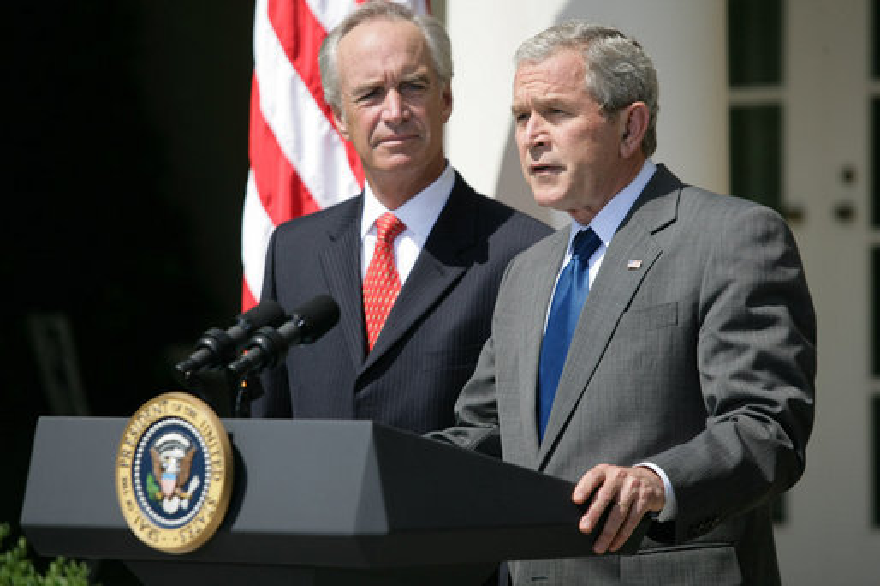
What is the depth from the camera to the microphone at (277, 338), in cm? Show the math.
Edge pixels: (227, 370), (338, 305)
Actual size across the view: about 16.0 cm
Apparent size = sqrt((338 - 227)^2 + (370 - 305)^2) = 129 px
Focal length: about 10140 px
Depth = focal length * actual size / apparent size = 10140 * 16.0 / 129 = 1257.7 cm
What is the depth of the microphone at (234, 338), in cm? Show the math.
Edge pixels: (180, 377), (276, 302)
Actual size across the view: about 15.0 cm
Apparent size = sqrt((276 - 180)^2 + (377 - 302)^2) = 122 px
Depth = focal length * actual size / apparent size = 10140 * 15.0 / 122 = 1246.7 cm
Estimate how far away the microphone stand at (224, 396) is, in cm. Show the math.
Edge pixels: (180, 381), (260, 386)
Actual size across the view: about 10.0 cm
Apparent size = sqrt((260 - 180)^2 + (386 - 381)^2) = 80 px
Depth = focal length * actual size / apparent size = 10140 * 10.0 / 80 = 1267.5 cm
